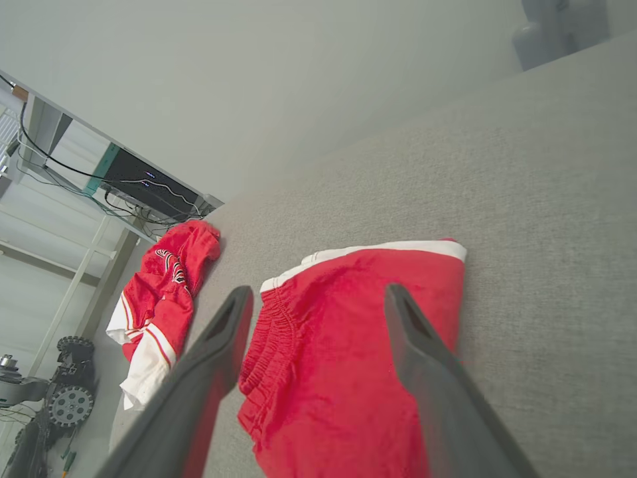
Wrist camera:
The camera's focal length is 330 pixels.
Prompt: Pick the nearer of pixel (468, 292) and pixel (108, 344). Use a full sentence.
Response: Out of pixel (468, 292) and pixel (108, 344), closest to the camera is pixel (468, 292).

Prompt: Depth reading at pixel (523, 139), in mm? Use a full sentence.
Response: The z-distance from the camera to pixel (523, 139) is 235 millimeters.

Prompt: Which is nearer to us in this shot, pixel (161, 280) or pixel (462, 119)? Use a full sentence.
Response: From the camera's viewpoint, the closer of pixel (161, 280) and pixel (462, 119) is pixel (462, 119).

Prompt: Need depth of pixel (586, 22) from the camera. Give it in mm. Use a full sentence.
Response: Pixel (586, 22) appears at a camera distance of 455 millimeters.

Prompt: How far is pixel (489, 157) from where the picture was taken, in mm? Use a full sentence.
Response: The camera sees pixel (489, 157) at a depth of 246 millimeters.

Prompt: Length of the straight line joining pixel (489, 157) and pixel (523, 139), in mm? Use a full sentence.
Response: Pixel (489, 157) and pixel (523, 139) are 24 millimeters apart.

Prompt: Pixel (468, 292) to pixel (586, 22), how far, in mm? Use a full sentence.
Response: The real-world distance between pixel (468, 292) and pixel (586, 22) is approximately 500 millimeters.

